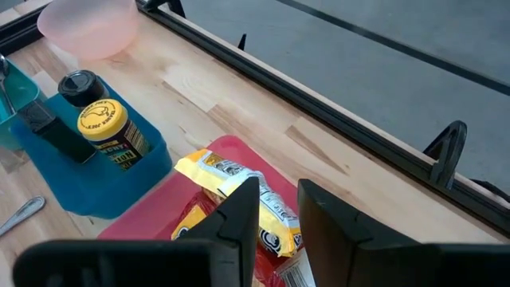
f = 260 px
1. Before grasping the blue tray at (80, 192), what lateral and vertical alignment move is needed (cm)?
left 24.6 / down 12.5
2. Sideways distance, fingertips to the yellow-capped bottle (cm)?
left 16.3
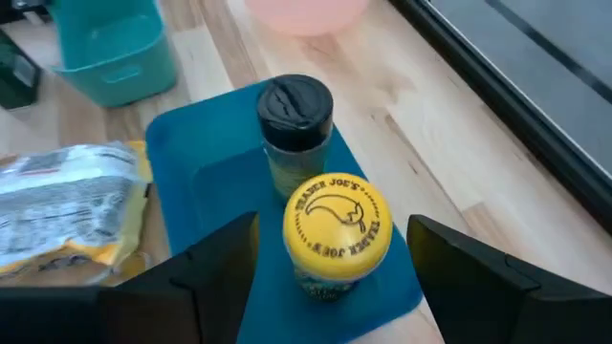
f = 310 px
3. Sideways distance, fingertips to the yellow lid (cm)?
right 0.3
